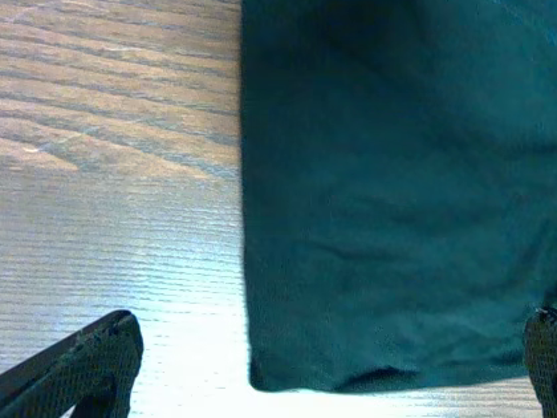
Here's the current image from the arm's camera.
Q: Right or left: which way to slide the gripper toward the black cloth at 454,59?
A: Right
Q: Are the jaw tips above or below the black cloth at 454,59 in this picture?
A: Below
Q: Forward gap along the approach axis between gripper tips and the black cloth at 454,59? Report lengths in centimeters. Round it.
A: Roughly 20 cm
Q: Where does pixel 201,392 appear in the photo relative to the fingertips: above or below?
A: Below
